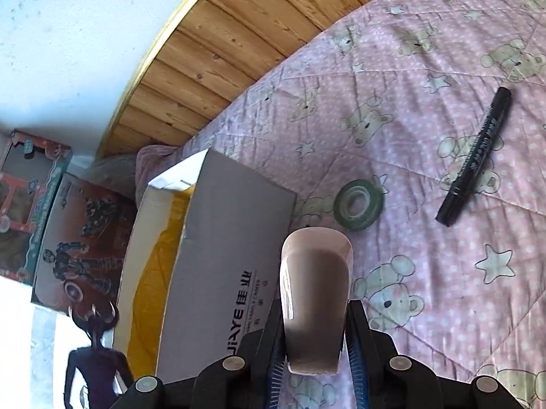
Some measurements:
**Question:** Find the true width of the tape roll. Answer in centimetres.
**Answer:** 4.9

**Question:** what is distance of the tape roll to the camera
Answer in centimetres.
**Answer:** 26.2

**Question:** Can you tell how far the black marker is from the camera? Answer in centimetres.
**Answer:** 19.6

